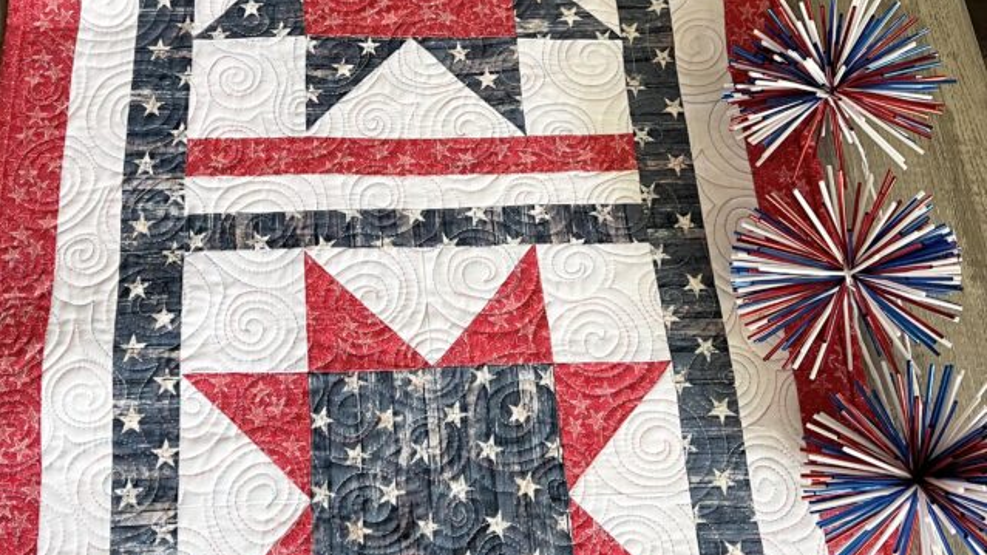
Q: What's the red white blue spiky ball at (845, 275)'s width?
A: It's about 11.9 cm across.
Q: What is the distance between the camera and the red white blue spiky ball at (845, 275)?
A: Somewhere near 97.4 cm.
